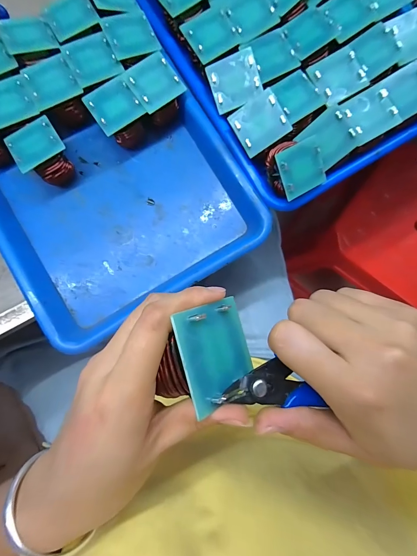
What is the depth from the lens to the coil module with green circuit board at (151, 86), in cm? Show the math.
Edge pixels: (139, 61), (169, 103)
True size across the line of sight ≈ 5.4 cm
Size in pixels = sqrt((169 - 139)^2 + (103 - 61)^2) = 52 px
Focal length ≈ 270 px
Depth = focal length * true size / size in pixels = 270 * 5.4 / 52 = 28.0 cm
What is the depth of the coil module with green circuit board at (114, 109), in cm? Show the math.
Edge pixels: (100, 86), (127, 125)
True size across the line of sight ≈ 5.1 cm
Size in pixels = sqrt((127 - 100)^2 + (125 - 86)^2) = 47 px
Depth = focal length * true size / size in pixels = 270 * 5.1 / 47 = 29.3 cm
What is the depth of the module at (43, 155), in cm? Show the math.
Edge pixels: (25, 124), (63, 187)
True size across the line of sight ≈ 7.6 cm
Size in pixels = sqrt((63 - 25)^2 + (187 - 124)^2) = 74 px
Depth = focal length * true size / size in pixels = 270 * 7.6 / 74 = 27.7 cm
